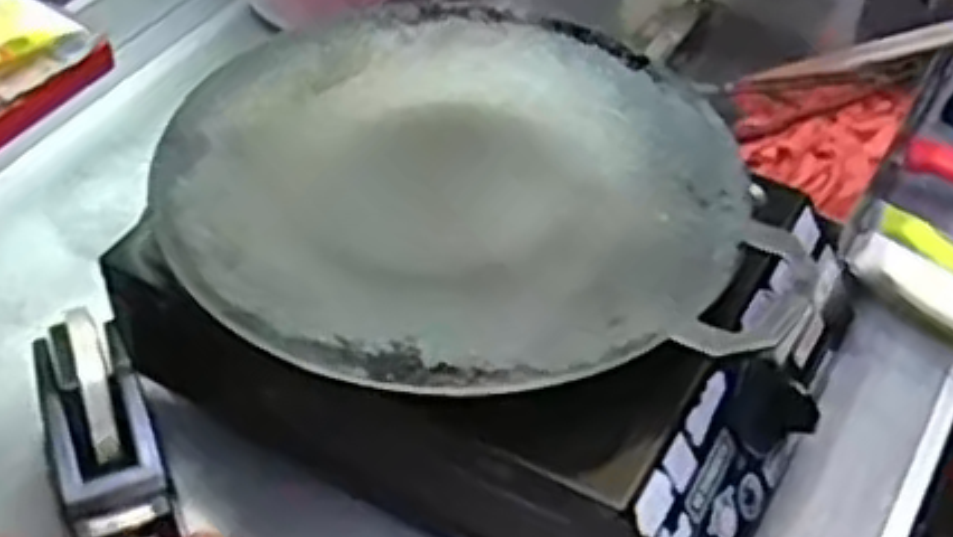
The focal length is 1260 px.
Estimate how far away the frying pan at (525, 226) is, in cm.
73.4
